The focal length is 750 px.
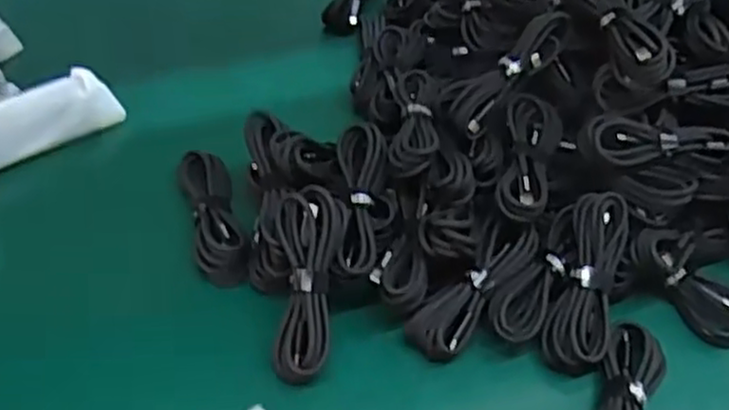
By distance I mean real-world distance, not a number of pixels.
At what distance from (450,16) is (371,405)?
340 mm

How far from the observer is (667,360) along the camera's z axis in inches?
18.32

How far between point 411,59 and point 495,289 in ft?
0.743

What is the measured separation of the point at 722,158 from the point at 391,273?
0.231 m

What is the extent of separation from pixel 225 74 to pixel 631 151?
1.105ft

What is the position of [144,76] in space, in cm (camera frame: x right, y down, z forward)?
(-18.4, -10.7, 62.6)

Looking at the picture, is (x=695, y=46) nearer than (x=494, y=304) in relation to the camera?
No

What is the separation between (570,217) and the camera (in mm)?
483

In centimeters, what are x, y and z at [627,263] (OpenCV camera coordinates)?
(16.6, 3.7, 47.3)

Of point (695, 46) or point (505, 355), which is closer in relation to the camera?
point (505, 355)

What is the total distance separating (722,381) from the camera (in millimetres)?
464

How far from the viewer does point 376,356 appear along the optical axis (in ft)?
1.485

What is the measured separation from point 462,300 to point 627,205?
0.133 metres

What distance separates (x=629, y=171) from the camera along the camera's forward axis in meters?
0.495

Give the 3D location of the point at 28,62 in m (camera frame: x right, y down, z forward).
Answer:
(-0.275, -0.117, 0.616)

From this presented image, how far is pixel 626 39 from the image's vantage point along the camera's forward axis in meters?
0.502

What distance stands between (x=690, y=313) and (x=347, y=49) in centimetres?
35.0

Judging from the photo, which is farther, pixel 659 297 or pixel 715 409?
pixel 659 297

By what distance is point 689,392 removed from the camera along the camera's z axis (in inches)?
17.88

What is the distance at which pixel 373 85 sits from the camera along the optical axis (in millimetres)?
582

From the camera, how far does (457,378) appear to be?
45.1cm
